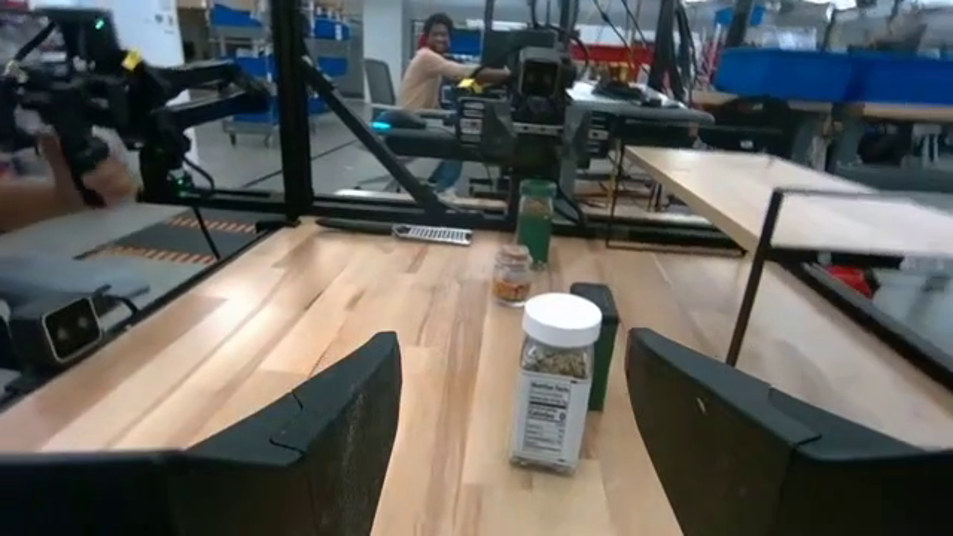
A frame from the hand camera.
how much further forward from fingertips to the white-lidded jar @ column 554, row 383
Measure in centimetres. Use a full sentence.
Projected onto the approach axis, the distance from the fingertips to the white-lidded jar @ column 554, row 383 comes to 14.3 cm.
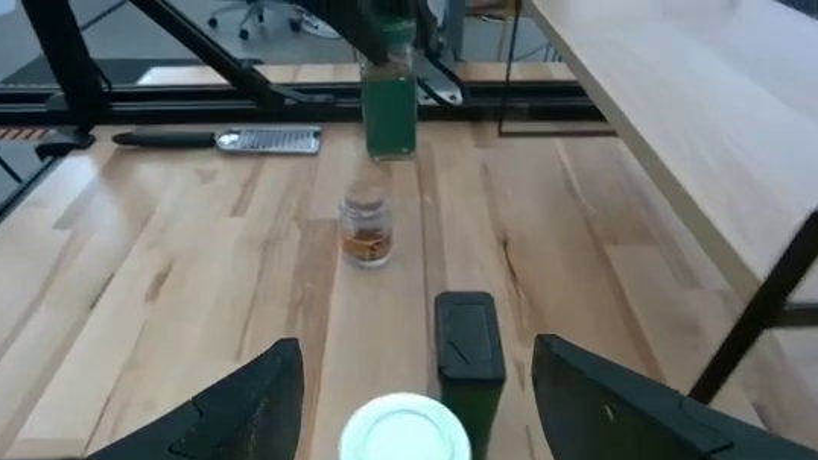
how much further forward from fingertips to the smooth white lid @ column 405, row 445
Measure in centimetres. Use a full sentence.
Projected onto the approach axis, the distance from the fingertips to the smooth white lid @ column 405, row 445 comes to 4.0 cm.
